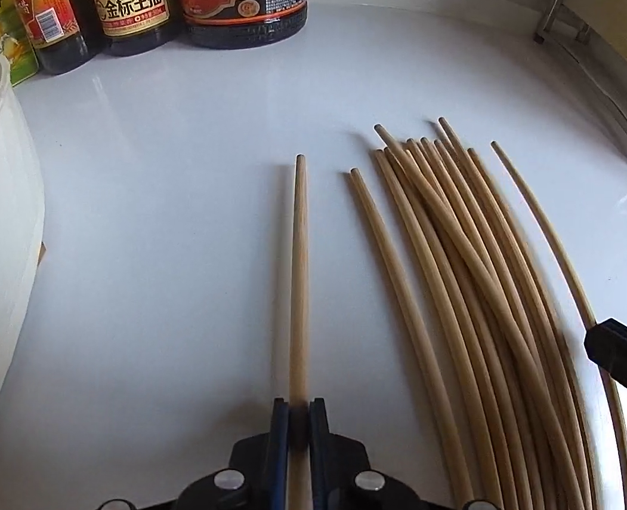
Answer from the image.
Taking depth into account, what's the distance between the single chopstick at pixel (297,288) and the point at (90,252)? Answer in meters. approximately 0.104 meters
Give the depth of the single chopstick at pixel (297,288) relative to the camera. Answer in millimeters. approximately 148 millimeters
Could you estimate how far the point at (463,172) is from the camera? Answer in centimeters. approximately 19.2 centimeters
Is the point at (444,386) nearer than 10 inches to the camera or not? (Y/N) Y
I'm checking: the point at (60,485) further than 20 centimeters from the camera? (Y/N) N
